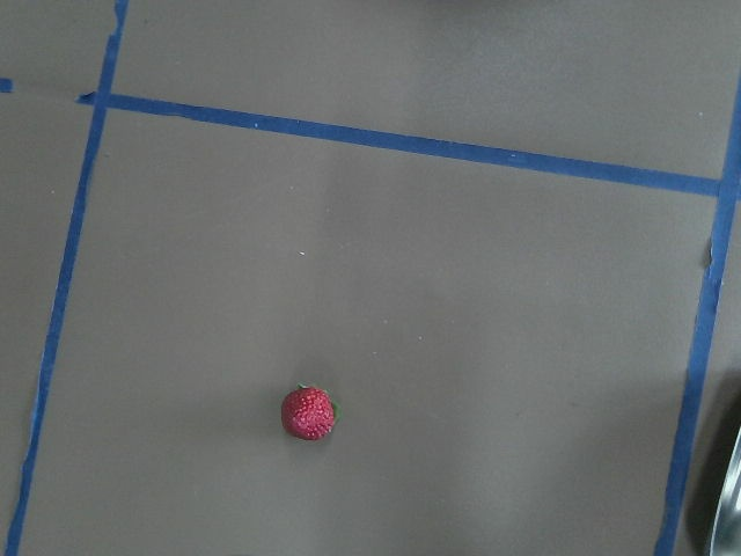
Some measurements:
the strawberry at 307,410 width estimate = 33 mm
